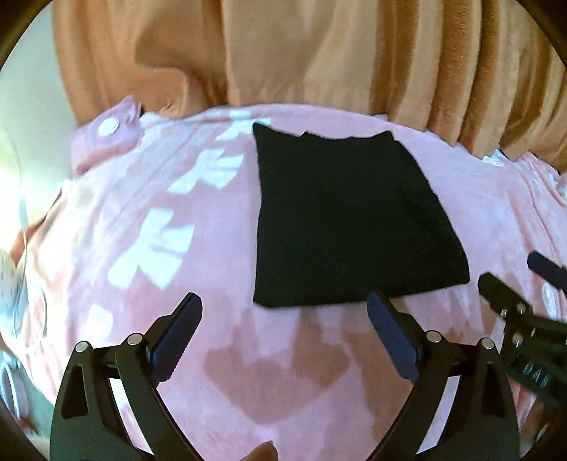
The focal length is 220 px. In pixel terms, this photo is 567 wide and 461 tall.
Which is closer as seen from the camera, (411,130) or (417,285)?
(417,285)

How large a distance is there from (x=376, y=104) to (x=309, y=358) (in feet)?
1.573

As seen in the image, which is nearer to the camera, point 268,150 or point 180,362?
point 180,362

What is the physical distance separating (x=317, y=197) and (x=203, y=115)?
34.7 centimetres

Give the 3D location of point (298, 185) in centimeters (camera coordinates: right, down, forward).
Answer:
(1.7, -5.3, 23.5)

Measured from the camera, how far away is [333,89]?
1.176 feet

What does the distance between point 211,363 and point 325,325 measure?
94 mm

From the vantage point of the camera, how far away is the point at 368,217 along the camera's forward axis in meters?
0.203

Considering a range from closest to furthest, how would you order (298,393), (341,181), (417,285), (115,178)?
1. (298,393)
2. (417,285)
3. (341,181)
4. (115,178)

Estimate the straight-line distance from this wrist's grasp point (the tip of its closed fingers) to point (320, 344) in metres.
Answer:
0.058

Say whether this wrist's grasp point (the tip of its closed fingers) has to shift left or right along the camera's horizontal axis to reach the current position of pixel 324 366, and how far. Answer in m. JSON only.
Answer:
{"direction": "right", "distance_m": 0.030}

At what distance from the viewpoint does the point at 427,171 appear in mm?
279

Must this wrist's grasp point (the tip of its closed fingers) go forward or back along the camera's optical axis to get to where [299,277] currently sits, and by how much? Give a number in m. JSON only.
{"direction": "forward", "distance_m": 0.043}

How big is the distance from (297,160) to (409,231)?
0.511 ft

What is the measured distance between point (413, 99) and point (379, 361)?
448 millimetres

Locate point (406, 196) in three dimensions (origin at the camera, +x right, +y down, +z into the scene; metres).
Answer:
(0.137, -0.042, 0.212)

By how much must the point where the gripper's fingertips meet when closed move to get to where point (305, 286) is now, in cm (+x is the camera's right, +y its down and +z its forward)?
(1.8, 0.6, 3.8)

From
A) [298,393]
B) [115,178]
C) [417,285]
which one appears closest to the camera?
[298,393]

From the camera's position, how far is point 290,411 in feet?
0.379

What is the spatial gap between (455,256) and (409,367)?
0.525 ft

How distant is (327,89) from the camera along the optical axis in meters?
0.362

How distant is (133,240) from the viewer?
22.0 cm

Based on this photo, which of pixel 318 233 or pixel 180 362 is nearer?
pixel 180 362

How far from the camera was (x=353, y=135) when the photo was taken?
34.3 centimetres

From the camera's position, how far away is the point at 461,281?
157 millimetres

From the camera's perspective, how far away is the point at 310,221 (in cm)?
20.5

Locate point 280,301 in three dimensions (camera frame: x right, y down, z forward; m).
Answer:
(-0.002, 0.052, 0.165)
